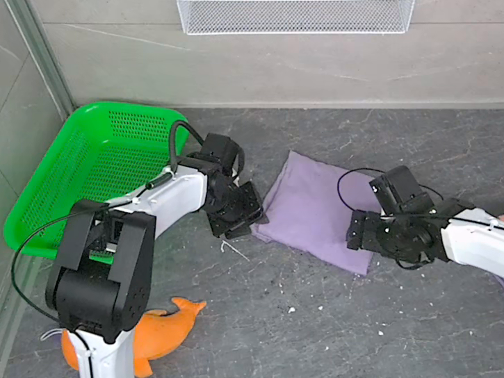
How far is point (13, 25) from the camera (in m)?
1.036
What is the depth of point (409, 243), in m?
0.700
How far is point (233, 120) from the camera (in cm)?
121.0
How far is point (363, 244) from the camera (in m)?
0.832
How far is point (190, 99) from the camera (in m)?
1.243
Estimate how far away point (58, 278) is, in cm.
53.8
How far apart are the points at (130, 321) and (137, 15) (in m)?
0.714
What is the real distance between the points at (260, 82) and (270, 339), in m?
0.606
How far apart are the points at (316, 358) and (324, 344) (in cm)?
2.7
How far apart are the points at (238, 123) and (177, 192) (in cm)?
56.4
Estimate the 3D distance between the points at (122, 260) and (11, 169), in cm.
60.2
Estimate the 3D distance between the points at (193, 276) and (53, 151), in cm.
38.7
